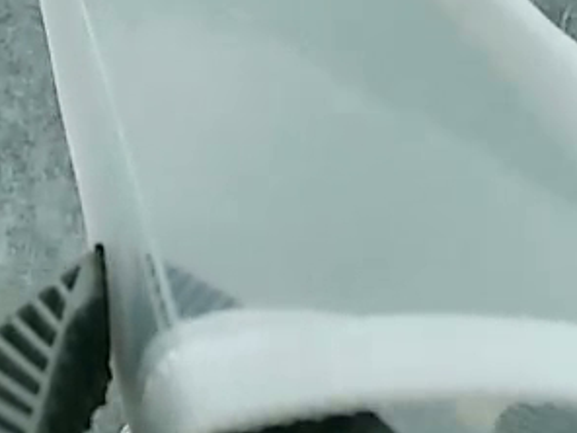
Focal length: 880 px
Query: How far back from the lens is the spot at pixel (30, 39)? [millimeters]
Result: 243 millimeters
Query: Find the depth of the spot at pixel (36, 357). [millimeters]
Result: 106 millimeters
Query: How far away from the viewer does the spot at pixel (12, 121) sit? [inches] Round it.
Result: 9 inches
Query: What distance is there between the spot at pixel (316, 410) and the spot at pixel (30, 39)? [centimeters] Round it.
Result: 18 centimeters
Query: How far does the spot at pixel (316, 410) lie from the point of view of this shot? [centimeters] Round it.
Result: 10 centimeters
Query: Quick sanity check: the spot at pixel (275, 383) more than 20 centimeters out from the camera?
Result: no
